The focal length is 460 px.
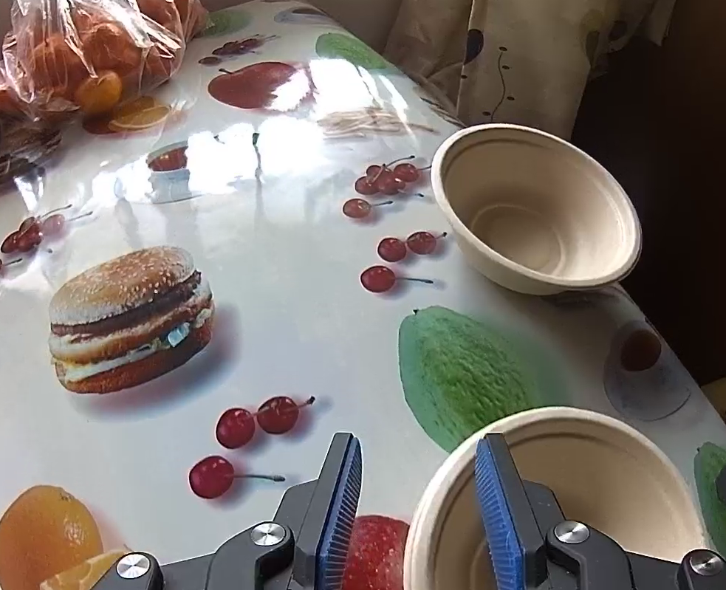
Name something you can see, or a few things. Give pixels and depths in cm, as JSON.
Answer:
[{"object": "nested bowls", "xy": [639, 489], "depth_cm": 15.4}, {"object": "table", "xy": [285, 309], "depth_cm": 23.6}]

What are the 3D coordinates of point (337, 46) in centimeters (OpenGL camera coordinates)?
(-3.2, 25.4, -41.6)

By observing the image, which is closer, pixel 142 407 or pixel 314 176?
pixel 142 407

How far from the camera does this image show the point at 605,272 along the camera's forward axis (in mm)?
221

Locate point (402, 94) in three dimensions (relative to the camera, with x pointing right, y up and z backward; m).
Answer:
(0.031, 0.179, -0.377)

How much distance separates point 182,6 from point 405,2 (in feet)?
1.28

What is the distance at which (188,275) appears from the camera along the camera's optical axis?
238 mm

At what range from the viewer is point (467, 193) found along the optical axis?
281mm

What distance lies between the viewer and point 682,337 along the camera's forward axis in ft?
2.60

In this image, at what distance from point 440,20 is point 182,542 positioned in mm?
705

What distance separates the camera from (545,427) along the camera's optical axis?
16.3 centimetres

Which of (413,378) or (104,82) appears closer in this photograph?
(413,378)

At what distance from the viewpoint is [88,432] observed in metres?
0.18

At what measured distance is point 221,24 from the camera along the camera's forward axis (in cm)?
44.5

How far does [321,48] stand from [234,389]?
1.176ft

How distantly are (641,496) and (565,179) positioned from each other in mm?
210

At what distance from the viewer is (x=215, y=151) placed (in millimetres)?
304

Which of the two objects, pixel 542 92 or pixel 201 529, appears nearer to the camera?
pixel 201 529
